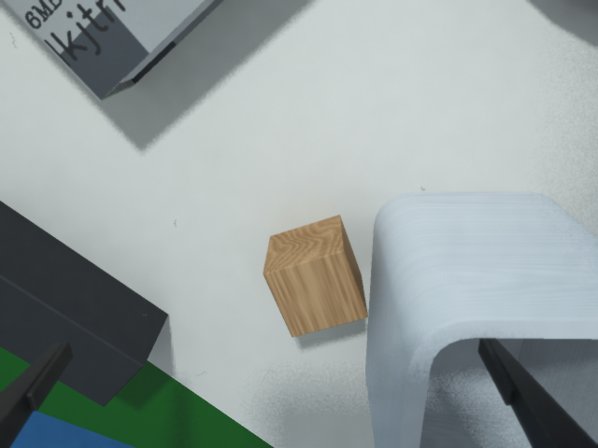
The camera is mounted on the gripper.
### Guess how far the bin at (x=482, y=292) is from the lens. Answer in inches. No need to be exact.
5 inches.

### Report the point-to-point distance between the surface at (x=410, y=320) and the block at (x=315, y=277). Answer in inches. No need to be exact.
2 inches.

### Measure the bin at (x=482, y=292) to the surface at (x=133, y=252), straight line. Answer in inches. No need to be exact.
6 inches.

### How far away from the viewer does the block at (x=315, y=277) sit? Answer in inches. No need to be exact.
7 inches.

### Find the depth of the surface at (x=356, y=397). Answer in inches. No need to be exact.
10 inches.

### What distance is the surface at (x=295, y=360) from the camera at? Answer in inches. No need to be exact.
9 inches.

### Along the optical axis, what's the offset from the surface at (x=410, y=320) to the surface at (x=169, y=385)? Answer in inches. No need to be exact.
5 inches.

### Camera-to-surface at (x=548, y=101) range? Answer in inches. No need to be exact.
7 inches.

